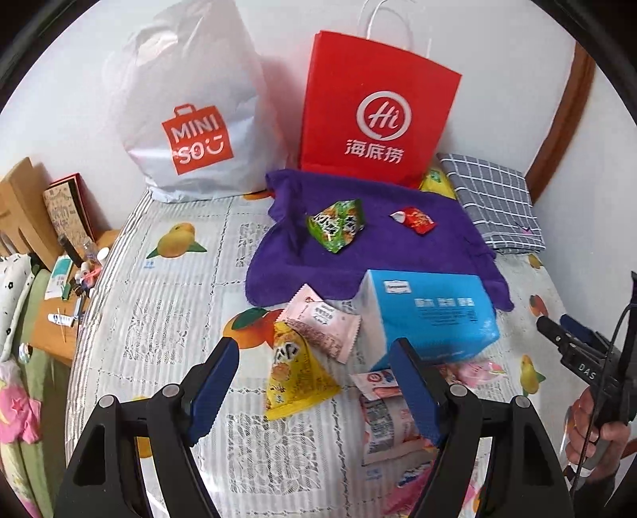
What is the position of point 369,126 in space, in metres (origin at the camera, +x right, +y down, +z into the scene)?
(0.084, -0.227, 0.314)

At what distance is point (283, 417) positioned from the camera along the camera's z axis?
19.4 cm

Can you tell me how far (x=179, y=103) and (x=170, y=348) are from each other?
29.0cm

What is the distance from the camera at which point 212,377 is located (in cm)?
8.0

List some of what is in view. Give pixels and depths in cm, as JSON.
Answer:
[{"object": "purple towel", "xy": [358, 247], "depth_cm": 33.1}, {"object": "white Miniso bag", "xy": [191, 120], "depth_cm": 24.2}, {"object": "red paper bag", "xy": [374, 116], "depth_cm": 29.8}]

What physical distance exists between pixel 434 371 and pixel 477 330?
0.581 feet

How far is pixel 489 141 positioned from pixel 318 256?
541 mm

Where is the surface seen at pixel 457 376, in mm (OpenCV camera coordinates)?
(146, 101, 204)

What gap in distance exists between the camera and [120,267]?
256 mm

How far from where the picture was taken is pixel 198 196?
0.350 m

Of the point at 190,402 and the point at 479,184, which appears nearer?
the point at 190,402

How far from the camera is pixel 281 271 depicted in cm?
24.8

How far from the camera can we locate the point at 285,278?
25.0 centimetres

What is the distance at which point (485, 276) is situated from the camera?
0.318 metres

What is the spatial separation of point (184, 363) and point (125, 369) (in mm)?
73

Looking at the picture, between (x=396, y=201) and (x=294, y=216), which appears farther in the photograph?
(x=396, y=201)

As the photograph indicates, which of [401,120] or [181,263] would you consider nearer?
[181,263]

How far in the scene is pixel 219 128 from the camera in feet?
0.864
